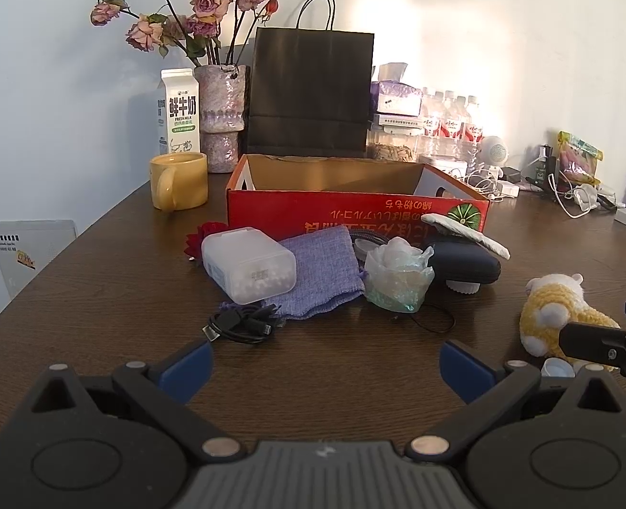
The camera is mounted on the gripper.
Q1. depth of the translucent plastic container located at (248, 266)
Measure in mm. Tell me briefly.
A1. 296 mm from the camera.

Q2. depth of the open red cardboard box located at (358, 214)
Measure in mm. Tell me briefly.
A2. Its depth is about 412 mm.

Q3. I'm checking: point (254, 328) further than 700 mm from the camera? Write 1 for yes and 0 for no.
A3. 0

Q4. What is the depth value of the dark wooden table located at (90, 271) (mm)? Tell me briefly.
A4. Roughly 352 mm.

Q5. Not the pixel distance, the real one: how far is the dark zip case located at (465, 259) from the translucent plastic container located at (248, 266) (mm)? Tell me briefly.
A5. Somewhere around 192 mm.

Q6. From the camera, how far is the milk carton located at (179, 113) (mm)? Tell me briefly.
A6. That's 646 mm.

Q7. How far does the yellow mug located at (179, 180) lie from the point of view of this shot (mm)? Tell me briefly.
A7. It's about 510 mm away.

